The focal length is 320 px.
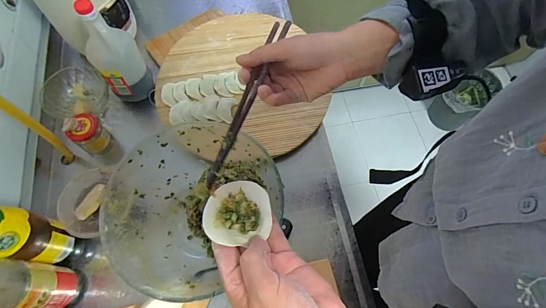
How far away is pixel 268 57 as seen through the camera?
1.161ft

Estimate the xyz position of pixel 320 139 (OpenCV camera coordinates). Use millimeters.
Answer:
(101, -30, 681)

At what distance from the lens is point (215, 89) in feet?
2.164

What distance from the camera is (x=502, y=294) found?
233 millimetres

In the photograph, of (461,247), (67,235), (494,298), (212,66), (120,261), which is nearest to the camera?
(494,298)

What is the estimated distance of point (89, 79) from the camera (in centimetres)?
69.9

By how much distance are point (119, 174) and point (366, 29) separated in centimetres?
41.1

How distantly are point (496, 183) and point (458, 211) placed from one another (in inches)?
1.81

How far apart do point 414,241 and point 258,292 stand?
0.218 m

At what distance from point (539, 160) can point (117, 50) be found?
59.1cm

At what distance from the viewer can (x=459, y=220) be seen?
0.269m

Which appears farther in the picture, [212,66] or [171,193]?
[212,66]

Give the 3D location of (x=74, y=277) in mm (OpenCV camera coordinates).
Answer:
(-322, 199, 532)

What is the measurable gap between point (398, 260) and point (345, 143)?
1203 mm

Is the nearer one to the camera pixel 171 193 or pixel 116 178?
pixel 116 178

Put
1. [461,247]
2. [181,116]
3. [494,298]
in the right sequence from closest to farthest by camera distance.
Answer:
[494,298], [461,247], [181,116]

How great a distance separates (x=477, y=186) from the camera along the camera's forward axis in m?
0.258

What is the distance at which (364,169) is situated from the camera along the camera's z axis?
1.492m

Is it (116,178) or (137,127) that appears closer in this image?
(116,178)

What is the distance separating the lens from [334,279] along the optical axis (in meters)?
0.545

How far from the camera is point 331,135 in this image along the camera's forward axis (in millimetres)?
1595

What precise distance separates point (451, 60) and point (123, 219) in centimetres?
50.4

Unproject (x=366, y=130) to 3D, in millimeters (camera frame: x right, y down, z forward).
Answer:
(463, -119, 1582)
